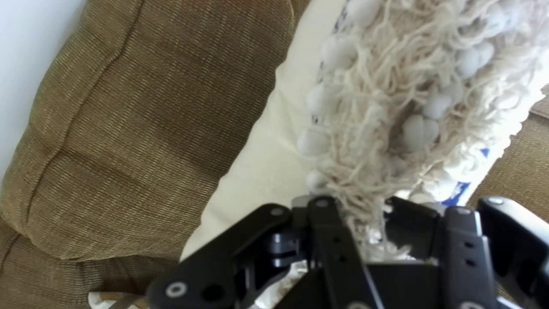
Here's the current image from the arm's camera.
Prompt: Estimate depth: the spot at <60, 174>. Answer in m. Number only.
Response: 0.407

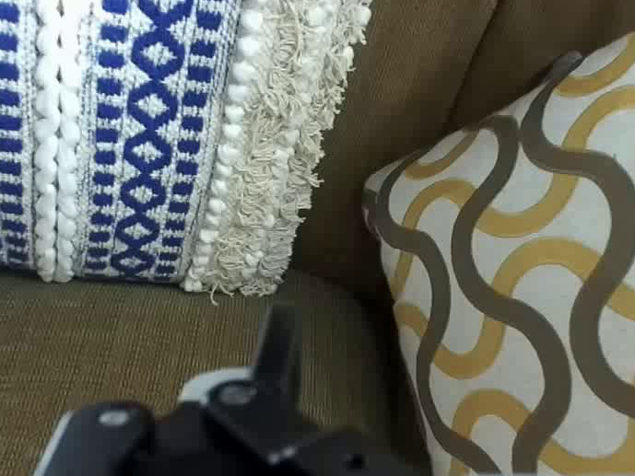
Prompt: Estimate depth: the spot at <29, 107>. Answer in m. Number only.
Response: 0.544

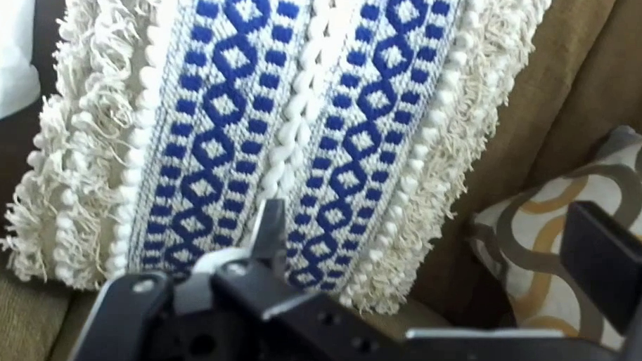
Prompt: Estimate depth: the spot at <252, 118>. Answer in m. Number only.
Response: 0.476

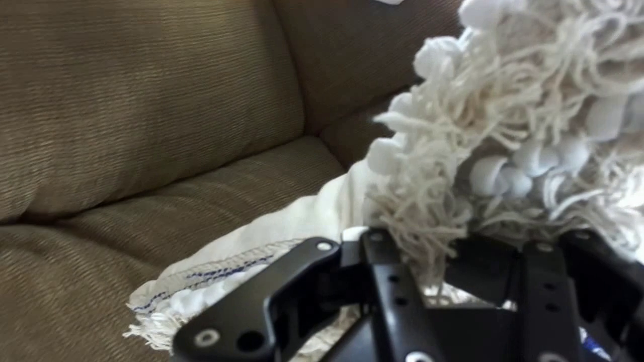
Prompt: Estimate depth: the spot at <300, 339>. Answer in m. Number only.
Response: 0.110

